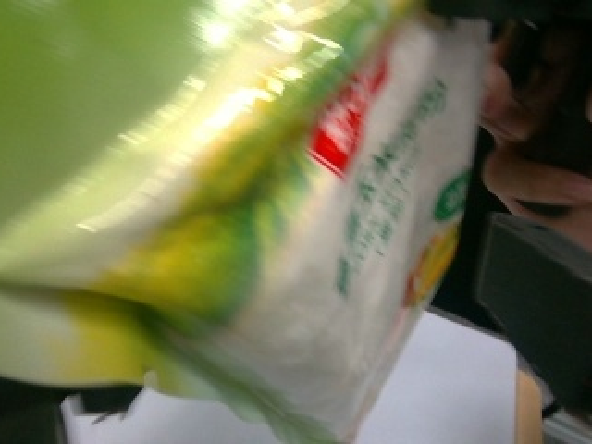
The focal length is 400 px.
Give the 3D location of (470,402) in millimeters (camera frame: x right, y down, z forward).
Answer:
(166, 171, 378)

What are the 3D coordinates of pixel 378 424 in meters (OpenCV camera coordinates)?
(0.071, 0.174, 0.344)

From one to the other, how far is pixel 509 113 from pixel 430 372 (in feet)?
1.016

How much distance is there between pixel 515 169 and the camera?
18.3 centimetres

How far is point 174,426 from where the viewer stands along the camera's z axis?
1.043 feet

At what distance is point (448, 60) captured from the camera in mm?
114

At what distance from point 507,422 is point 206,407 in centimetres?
27.1

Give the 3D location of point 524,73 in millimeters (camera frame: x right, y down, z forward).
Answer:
(98, -64, 171)

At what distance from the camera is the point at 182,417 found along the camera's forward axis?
1.066 feet

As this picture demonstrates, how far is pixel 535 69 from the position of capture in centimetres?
16.9

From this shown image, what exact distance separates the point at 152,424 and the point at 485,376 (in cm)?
32.1

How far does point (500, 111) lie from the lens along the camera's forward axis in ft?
0.548

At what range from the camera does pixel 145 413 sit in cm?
32.3

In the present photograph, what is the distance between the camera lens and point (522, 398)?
0.412 metres

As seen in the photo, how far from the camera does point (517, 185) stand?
0.183 m

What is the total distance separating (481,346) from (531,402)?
0.069 metres
